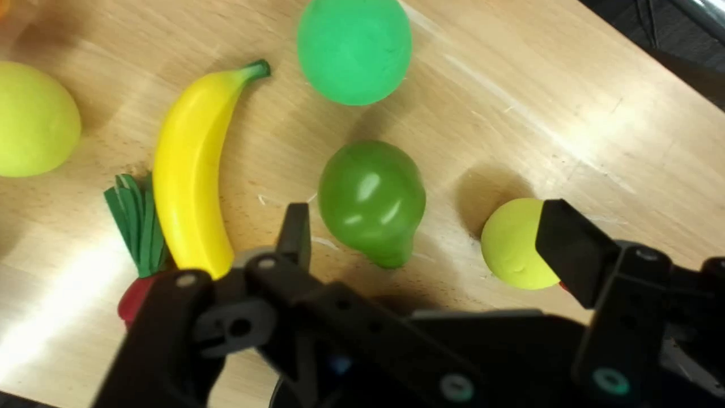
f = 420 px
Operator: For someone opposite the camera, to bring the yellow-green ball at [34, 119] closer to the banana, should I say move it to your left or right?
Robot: left
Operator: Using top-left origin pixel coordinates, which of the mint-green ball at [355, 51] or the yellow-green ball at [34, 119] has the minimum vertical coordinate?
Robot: the mint-green ball
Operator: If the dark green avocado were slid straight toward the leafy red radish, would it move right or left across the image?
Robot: left
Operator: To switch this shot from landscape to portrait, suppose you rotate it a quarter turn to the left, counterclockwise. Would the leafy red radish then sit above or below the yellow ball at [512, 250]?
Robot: below
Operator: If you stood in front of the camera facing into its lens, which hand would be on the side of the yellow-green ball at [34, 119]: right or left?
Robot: right
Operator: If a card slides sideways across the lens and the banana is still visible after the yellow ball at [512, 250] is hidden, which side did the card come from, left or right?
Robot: right
